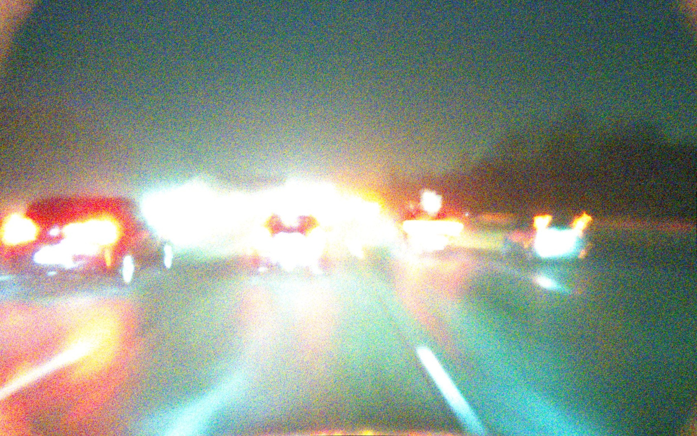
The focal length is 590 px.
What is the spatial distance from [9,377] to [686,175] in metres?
43.7

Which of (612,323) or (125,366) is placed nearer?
(125,366)

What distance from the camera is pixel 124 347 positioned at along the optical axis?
6206mm

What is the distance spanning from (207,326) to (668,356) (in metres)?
5.25

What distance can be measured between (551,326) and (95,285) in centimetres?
685

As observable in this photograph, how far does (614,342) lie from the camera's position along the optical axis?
6727 millimetres

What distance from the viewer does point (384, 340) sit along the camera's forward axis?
6.64 m

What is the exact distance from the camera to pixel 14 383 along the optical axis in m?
4.97

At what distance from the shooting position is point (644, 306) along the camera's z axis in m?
9.07

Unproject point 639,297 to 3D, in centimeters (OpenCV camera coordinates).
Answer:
(497, 137, 1023)

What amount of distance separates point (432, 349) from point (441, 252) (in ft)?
37.4

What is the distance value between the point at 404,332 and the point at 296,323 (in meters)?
1.40

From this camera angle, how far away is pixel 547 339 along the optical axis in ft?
22.5

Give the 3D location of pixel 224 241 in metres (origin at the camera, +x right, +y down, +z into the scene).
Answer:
(-2.49, 0.49, 11.26)

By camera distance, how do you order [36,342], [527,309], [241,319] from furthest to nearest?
[527,309] → [241,319] → [36,342]

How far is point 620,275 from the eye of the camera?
529 inches

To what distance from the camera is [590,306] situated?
913 cm

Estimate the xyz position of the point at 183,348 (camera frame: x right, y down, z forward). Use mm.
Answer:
(-1795, 1341, 6170)

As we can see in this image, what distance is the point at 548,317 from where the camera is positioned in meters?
8.20

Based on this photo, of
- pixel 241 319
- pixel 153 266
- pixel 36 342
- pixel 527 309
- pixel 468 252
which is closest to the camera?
pixel 36 342

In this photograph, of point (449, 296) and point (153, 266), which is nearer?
point (449, 296)

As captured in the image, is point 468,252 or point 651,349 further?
point 468,252

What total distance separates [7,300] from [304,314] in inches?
174
